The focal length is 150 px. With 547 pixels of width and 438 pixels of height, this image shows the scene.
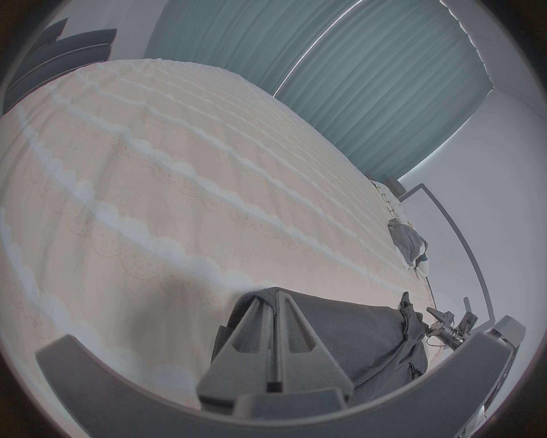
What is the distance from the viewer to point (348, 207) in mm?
362

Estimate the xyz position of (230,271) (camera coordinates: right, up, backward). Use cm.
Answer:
(-3.3, -4.0, -10.9)

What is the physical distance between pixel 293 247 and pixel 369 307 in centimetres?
15.9

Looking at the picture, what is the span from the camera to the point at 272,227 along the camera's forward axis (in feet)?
0.53

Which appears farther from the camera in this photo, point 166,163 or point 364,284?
point 364,284

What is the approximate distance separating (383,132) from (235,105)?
1.65 meters

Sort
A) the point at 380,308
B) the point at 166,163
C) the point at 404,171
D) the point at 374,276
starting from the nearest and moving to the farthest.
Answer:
the point at 166,163, the point at 380,308, the point at 374,276, the point at 404,171

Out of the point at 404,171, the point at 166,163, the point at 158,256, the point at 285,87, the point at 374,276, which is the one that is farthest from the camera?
the point at 404,171

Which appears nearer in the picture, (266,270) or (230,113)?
(266,270)

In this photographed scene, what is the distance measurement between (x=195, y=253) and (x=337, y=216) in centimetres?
26.4

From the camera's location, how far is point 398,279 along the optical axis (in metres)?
0.37

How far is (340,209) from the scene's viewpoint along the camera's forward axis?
0.32 meters

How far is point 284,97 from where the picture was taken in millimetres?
1164

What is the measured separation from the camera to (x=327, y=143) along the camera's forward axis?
2.693ft

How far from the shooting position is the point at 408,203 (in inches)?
49.52

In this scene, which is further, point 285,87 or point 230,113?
point 285,87

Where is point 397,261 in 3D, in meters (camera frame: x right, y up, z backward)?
(0.486, -0.164, -0.457)

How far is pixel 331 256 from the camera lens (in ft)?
0.65

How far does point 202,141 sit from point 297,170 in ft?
0.61

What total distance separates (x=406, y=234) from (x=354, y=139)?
4.092 feet

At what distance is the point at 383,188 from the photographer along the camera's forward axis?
3.903 ft

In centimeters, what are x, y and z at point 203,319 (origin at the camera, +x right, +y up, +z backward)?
(-4.5, -6.5, -7.9)

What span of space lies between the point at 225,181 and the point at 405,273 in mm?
743
